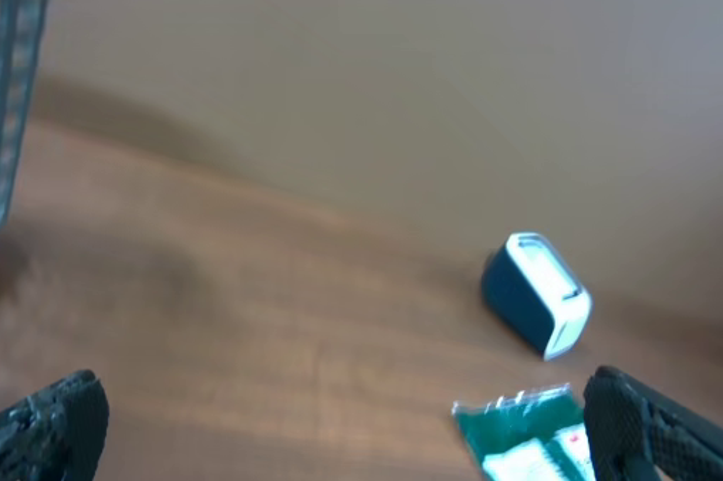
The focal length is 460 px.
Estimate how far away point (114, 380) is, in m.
0.288
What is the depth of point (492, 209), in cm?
67.2
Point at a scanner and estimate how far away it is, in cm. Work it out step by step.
Location: (537, 295)
Endpoints: (494, 254), (580, 332)
Apparent size = √((580 − 494)² + (332 − 254)²) = 116 px
Actual size ≈ 12.7 cm
Distance from the camera = focal length × actual size ÷ apparent size = 460 × 12.7 ÷ 116 = 50.4 cm
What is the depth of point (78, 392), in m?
0.083
